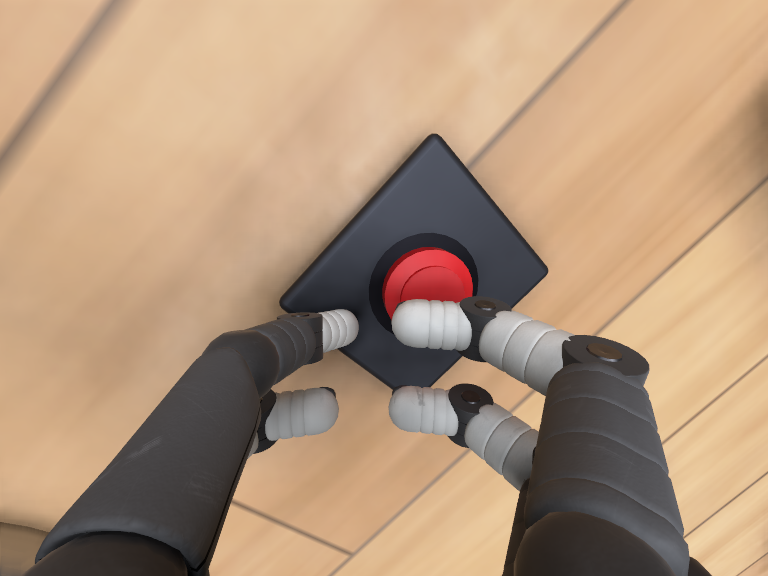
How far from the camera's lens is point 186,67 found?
0.379 ft

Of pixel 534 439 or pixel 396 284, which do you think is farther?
pixel 396 284

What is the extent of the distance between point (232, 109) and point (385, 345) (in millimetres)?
118

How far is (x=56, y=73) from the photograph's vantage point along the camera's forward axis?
110 millimetres

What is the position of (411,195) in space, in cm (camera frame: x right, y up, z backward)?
(1.1, 3.9, -13.1)

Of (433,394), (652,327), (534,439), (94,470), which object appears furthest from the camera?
(652,327)

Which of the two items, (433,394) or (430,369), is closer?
(433,394)

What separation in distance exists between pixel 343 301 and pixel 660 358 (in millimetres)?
215

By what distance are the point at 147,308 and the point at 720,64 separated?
0.291 metres

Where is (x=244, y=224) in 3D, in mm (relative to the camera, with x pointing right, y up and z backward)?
(-61, 28, -136)

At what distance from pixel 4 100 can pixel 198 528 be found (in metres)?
0.160

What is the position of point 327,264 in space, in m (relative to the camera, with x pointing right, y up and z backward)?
(-0.024, 0.010, -0.134)

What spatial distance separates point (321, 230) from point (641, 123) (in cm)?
16.3

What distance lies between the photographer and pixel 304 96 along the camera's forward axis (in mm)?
125

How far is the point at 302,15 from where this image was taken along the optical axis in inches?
4.59

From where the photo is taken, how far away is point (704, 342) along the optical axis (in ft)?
0.687

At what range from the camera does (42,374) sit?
0.142 meters

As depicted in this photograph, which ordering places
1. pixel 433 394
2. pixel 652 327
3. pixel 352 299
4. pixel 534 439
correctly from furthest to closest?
pixel 652 327, pixel 352 299, pixel 433 394, pixel 534 439

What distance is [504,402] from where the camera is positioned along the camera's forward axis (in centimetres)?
19.6

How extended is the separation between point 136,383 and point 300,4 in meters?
0.177

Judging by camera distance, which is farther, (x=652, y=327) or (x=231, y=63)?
(x=652, y=327)

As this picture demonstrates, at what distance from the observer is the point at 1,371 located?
0.453 ft

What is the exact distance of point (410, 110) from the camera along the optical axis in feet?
0.437
